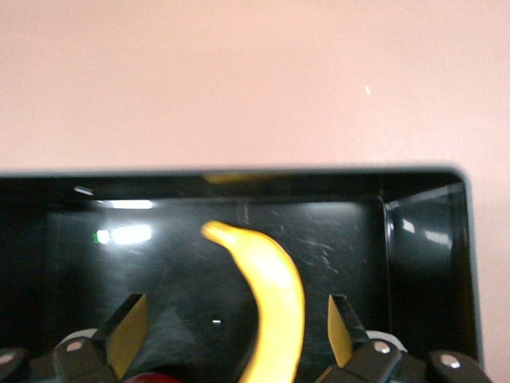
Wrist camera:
Where does the banana at pixel 275,291 sit laterally compared with the fingertips?
2.4 centimeters right
Given the gripper's current pointing direction, how far ahead of the fingertips is the banana at pixel 275,291?
around 6.7 centimeters
